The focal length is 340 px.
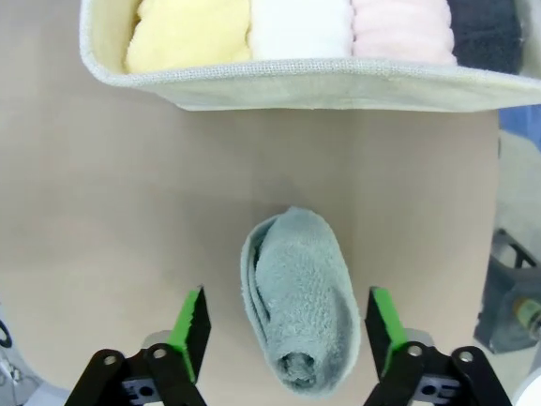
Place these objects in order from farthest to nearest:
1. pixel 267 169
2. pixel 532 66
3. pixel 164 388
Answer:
1. pixel 267 169
2. pixel 532 66
3. pixel 164 388

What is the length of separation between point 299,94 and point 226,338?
25.0 centimetres

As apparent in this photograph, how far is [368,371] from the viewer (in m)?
0.326

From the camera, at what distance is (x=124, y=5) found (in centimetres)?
17.3

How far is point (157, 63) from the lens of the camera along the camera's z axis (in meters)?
0.175

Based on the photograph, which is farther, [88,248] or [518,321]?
[518,321]

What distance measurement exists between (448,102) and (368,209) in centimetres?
11.8

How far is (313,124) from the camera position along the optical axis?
0.910 feet

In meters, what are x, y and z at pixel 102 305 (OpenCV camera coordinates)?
(-0.186, 0.112, 0.332)

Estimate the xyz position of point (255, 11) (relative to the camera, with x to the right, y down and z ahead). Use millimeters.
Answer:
(-10, -118, 187)

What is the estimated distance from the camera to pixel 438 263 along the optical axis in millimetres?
295

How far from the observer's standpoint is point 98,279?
32.6 centimetres

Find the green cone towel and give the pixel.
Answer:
[300,281]

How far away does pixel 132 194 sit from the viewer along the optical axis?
30.2 cm

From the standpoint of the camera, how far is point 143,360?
0.310ft

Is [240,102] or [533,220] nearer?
[240,102]

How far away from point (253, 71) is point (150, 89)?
0.198 ft

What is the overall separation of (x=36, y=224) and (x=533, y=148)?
1561mm
